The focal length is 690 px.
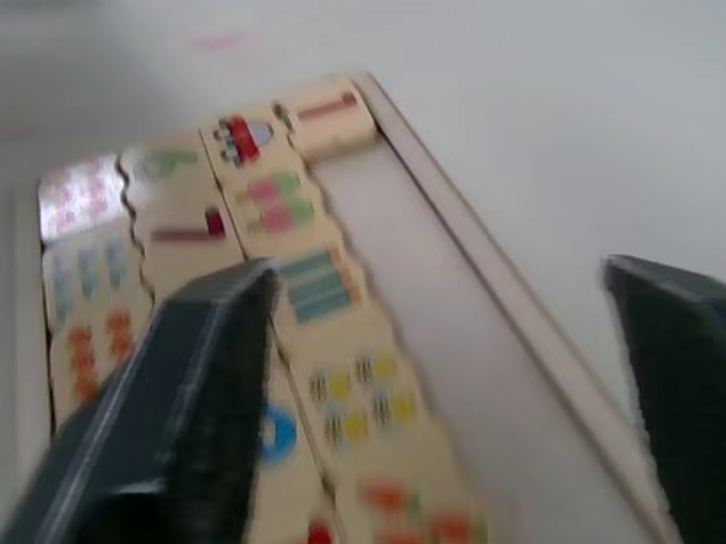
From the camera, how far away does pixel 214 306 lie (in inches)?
3.18

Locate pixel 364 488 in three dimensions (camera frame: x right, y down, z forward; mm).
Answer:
(0, 45, 146)

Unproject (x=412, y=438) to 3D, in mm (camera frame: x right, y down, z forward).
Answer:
(11, 36, 153)

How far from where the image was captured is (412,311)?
7.01 inches

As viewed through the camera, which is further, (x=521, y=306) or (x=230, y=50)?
(x=230, y=50)

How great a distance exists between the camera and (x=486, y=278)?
18.3 cm

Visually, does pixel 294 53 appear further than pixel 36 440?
Yes

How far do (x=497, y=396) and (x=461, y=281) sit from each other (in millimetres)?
36

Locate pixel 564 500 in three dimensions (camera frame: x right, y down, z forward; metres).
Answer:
(0.041, 0.046, 0.142)

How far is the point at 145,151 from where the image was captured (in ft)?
0.78

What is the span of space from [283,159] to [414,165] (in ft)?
0.14

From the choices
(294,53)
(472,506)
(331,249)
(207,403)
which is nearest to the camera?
(207,403)

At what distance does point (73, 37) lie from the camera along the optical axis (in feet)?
1.01

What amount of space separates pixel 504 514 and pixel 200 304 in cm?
8.9

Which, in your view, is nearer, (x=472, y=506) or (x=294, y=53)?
(x=472, y=506)

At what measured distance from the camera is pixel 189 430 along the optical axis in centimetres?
6.7

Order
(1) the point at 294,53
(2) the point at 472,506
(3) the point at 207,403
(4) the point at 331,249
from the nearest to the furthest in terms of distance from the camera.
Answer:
(3) the point at 207,403
(2) the point at 472,506
(4) the point at 331,249
(1) the point at 294,53

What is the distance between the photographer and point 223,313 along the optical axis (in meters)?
0.08

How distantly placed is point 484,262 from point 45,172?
15.9cm

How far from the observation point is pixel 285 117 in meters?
0.24

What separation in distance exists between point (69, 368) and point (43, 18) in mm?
222

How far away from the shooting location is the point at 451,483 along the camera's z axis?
0.476ft

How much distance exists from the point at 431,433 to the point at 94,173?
0.15 metres
